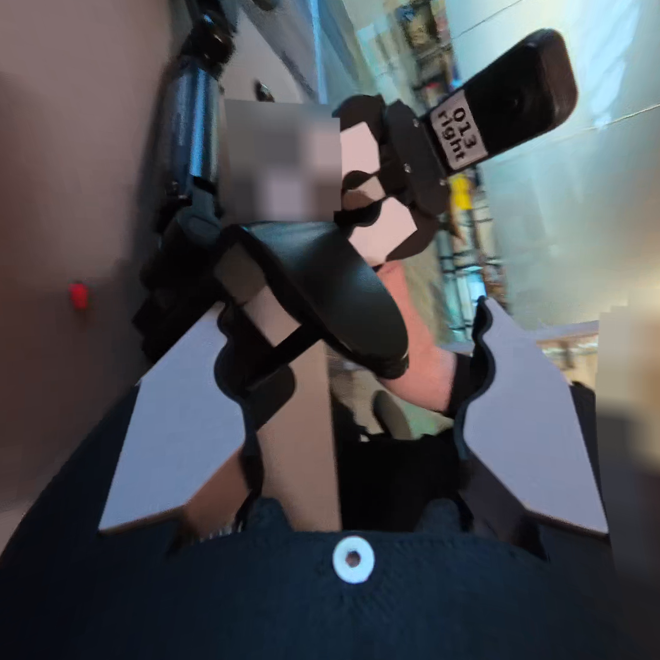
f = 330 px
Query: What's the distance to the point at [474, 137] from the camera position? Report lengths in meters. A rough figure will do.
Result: 0.20 meters
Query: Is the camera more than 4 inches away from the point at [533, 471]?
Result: no
